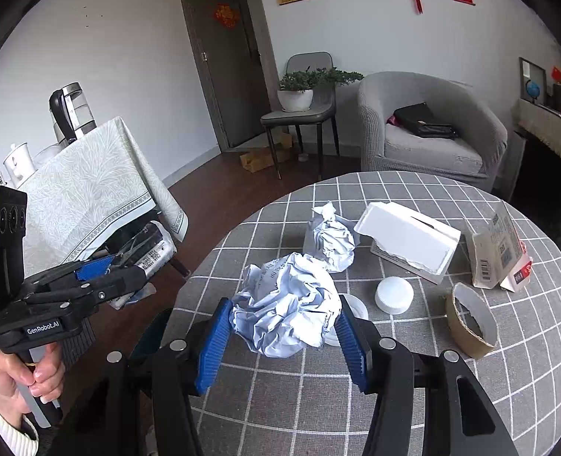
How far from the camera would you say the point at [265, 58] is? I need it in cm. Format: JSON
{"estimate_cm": 221.3}
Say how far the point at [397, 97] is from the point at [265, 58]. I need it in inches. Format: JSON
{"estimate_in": 77.0}
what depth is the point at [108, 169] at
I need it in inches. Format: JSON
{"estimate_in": 18.0}
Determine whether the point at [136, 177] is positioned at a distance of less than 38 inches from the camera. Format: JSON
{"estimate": true}
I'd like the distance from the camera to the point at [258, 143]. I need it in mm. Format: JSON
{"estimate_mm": 2306}
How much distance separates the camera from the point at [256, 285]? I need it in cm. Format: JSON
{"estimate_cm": 11.3}
